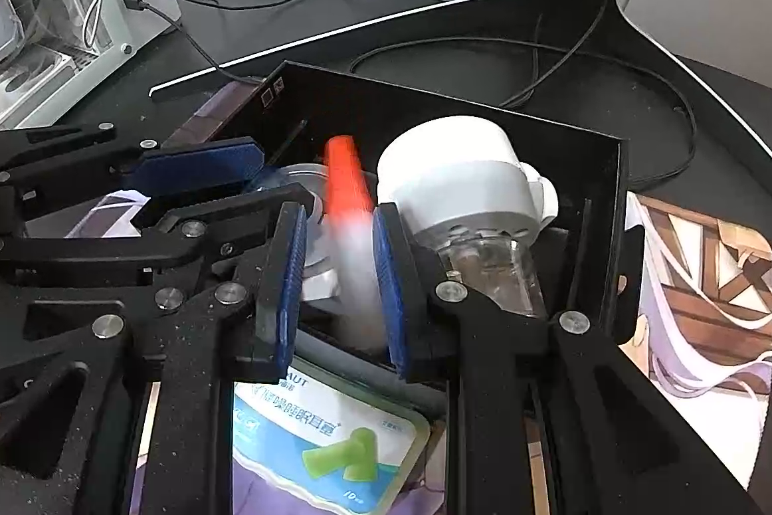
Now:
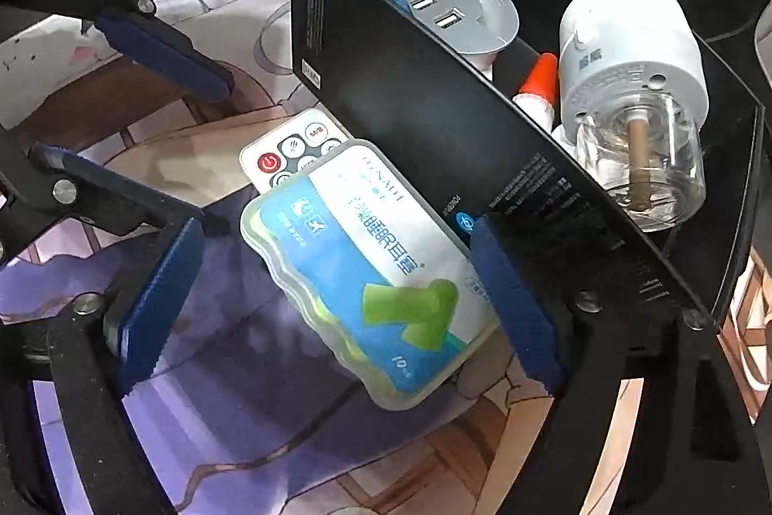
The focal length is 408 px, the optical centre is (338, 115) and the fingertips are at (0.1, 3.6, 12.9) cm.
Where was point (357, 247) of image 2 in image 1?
[285, 429]
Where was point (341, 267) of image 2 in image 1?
[280, 447]
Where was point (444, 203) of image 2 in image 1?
[337, 372]
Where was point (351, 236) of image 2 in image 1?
[278, 423]
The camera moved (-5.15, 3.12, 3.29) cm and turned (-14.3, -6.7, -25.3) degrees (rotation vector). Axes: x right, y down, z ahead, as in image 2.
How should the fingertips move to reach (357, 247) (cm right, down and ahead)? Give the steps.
Same point in image 1: (285, 429)
Lens distortion: too large to triangulate
Depth ≈ 11.4 cm
Right of the camera = (x - centre x) · depth / focal length = (357 - 338) · 11.4 / 408 = 0.5 cm
Down from the camera = (y - centre y) · depth / focal length = (247 - 115) · 11.4 / 408 = 3.7 cm
Offset = (right, down, depth) - fingertips = (0.5, 3.7, 11.4) - (0.1, 3.6, 12.9) = (0.4, 0.1, -1.5) cm
Is that point where the fingertips would close? yes
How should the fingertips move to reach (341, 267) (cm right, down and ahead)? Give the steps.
Same point in image 1: (280, 447)
Lens distortion: too large to triangulate
Depth ≈ 11.1 cm
Right of the camera ≈ 0.1 cm
Down from the camera ≈ 4.3 cm
Offset = (right, down, depth) - fingertips = (0.1, 4.3, 11.1) - (0.1, 3.6, 12.9) = (0.0, 0.7, -1.8) cm
Is that point where the fingertips would close? yes
